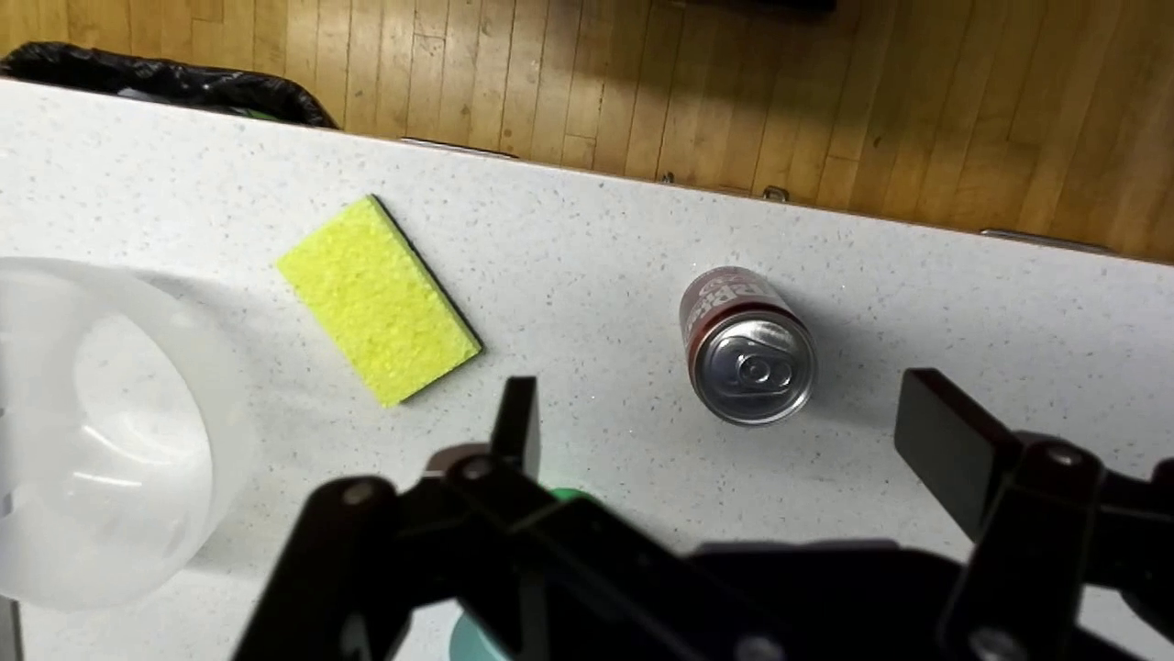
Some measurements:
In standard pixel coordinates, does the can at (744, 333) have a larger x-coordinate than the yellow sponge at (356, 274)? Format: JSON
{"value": "yes"}
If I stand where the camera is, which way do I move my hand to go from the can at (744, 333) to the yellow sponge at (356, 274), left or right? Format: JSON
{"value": "left"}
